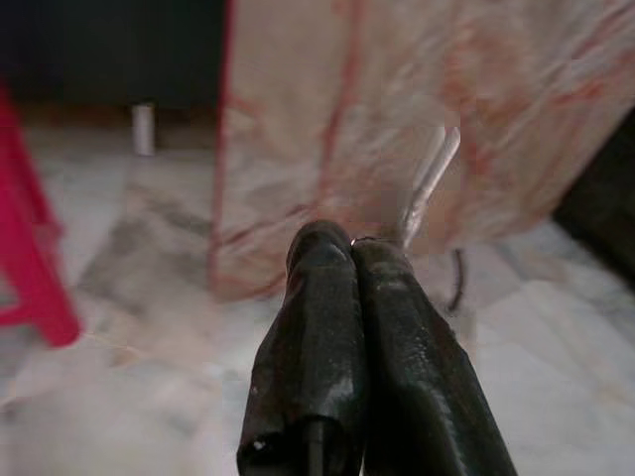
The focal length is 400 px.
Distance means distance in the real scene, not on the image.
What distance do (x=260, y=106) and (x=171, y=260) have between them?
607 millimetres

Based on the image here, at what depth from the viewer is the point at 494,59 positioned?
0.550m

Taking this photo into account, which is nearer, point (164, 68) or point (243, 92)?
point (243, 92)

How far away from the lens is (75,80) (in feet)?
2.948

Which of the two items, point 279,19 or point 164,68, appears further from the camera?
point 164,68

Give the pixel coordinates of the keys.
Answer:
(430, 184)

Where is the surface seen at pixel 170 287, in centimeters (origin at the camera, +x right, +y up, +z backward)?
(-32.8, -11.5, -89.7)

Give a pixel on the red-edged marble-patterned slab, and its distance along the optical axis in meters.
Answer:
(327, 118), 0.498 meters

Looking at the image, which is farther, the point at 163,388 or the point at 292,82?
the point at 163,388

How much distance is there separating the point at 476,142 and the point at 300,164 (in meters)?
0.335

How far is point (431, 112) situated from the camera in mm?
569

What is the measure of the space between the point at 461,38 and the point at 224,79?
29.9 centimetres

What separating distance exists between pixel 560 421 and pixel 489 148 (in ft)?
1.999

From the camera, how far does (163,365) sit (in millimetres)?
785

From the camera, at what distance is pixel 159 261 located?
3.072 feet

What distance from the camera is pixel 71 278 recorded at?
33.50 inches

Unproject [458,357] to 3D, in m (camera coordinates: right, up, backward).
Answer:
(0.021, -0.018, -0.060)

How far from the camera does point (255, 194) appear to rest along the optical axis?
53.8 centimetres

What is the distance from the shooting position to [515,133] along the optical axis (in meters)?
0.727
